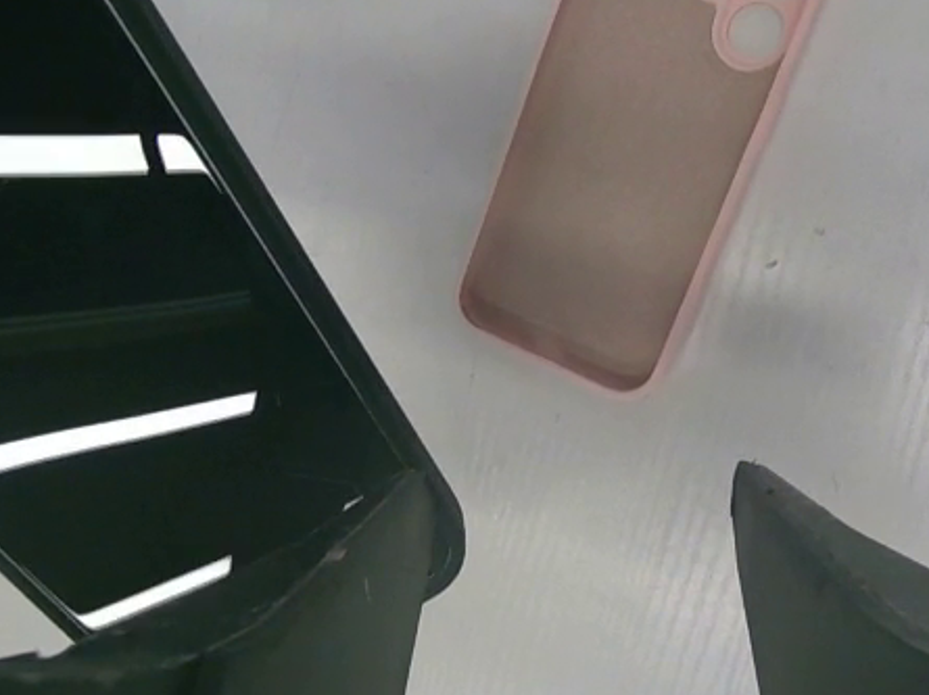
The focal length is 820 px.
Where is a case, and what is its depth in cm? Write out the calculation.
Pixel: (648, 149)
Endpoints: (531, 86), (755, 167)
Size in pixels = sqrt((755 - 531)**2 + (167 - 86)**2) = 238 px
Real size ~ 7.6 cm
Depth = focal length * real size / size in pixels = 820 * 7.6 / 238 = 26.2 cm
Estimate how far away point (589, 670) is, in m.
0.279
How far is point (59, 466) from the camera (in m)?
0.126
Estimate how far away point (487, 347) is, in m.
0.276
